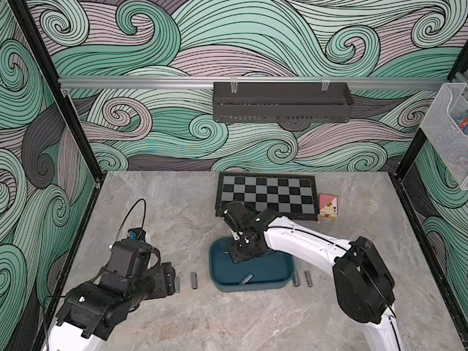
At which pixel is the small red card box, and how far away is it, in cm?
(328, 203), 111.9 cm
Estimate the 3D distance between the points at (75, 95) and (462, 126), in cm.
114.4
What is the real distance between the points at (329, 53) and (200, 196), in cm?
62.6
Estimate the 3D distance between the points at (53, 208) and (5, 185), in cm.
21.4
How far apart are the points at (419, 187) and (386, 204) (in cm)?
14.1
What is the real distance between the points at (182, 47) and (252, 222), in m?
0.56
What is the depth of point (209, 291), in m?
0.93
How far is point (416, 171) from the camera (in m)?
1.17
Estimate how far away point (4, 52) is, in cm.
78.0
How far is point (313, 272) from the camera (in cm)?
97.0
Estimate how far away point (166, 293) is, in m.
0.65
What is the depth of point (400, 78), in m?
0.97
